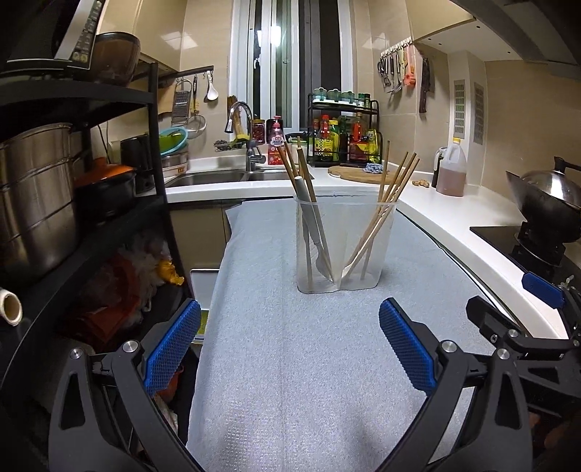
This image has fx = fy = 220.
Estimate how far the surface at x=461, y=124 lies from the surface at x=227, y=157 in the physical scene. Tell me briefly.

Close to 1272 millimeters.

Taking depth into account, what's the distance between the surface at x=383, y=161 and the surface at x=171, y=188? Tell me briefly.

It's about 1088 millimeters.

which of the surface at x=171, y=188 and the surface at x=227, y=157 does the camera see from farther away
Tell me briefly.

Farther: the surface at x=227, y=157

In the actual world, the surface at x=429, y=114 is how far from the surface at x=212, y=273? Tell me briefly.

Looks like 1188 millimeters.

Which one is less deep in the scene, the surface at x=461, y=124 or the surface at x=472, y=222? Tell me briefly.

That would be the surface at x=472, y=222.

the depth at the surface at x=429, y=114? Tell me briefly.

Looks like 756 millimeters.

